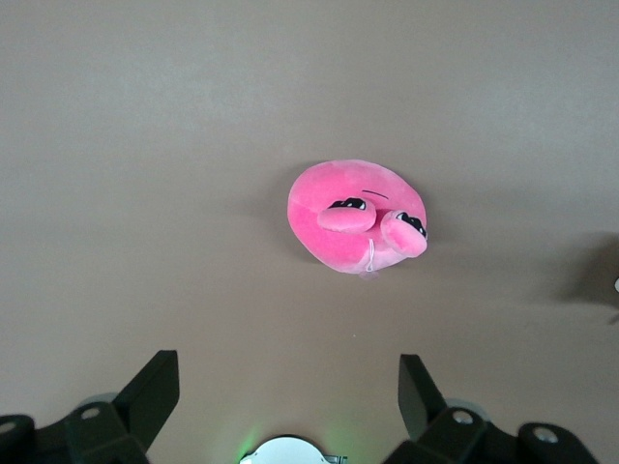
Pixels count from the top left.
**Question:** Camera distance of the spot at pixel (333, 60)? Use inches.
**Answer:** 20.8 inches from the camera.

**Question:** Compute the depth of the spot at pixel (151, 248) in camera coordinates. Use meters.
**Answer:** I'd say 0.616 meters.

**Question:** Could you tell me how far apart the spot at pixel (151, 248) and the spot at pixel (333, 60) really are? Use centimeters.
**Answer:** Close to 40.9 centimeters.

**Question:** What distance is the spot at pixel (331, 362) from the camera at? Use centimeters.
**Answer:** Around 65.6 centimeters.

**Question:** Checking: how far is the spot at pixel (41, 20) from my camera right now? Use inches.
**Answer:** About 21.0 inches from the camera.

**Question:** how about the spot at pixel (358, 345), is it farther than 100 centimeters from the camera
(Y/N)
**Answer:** N.

